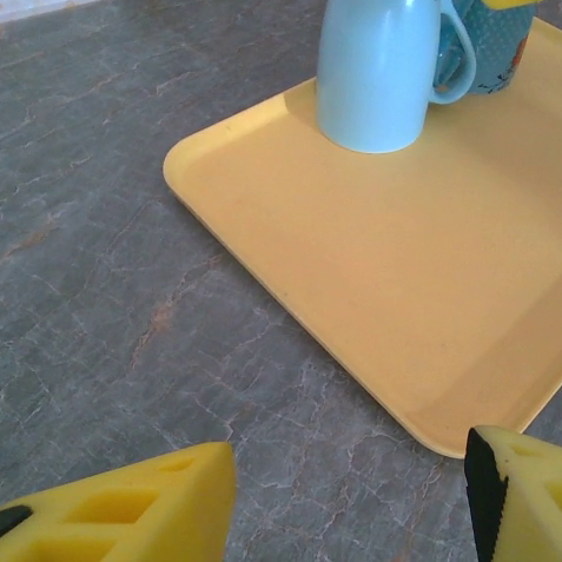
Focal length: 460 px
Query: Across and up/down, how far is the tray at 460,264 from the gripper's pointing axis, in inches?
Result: 2.6 inches to the right; 1.6 inches down
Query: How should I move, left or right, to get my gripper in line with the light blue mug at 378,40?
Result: right
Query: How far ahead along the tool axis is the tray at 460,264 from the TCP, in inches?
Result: 7.4 inches
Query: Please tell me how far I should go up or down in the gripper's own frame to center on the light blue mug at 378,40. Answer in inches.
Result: 3.2 inches up
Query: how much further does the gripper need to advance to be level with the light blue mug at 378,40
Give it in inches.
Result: 9.2 inches
